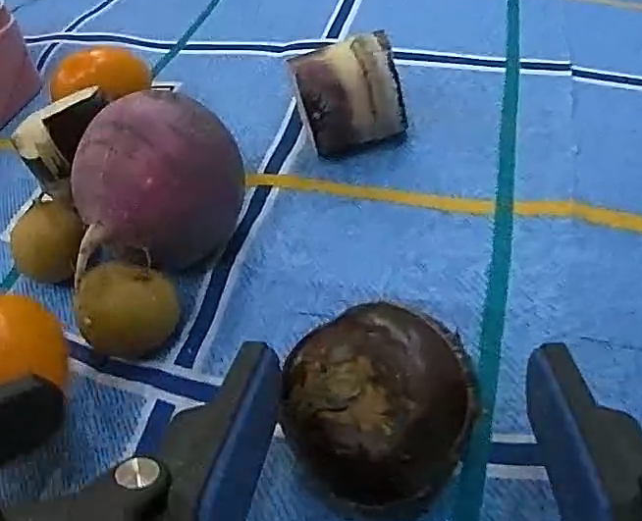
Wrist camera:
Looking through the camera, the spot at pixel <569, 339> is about 144 millimetres away.
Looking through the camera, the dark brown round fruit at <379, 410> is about 116 millimetres away.
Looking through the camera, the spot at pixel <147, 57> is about 269 millimetres away.
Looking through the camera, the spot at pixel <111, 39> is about 285 millimetres away.
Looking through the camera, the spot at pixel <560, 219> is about 170 millimetres away.
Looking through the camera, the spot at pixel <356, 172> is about 196 millimetres away.
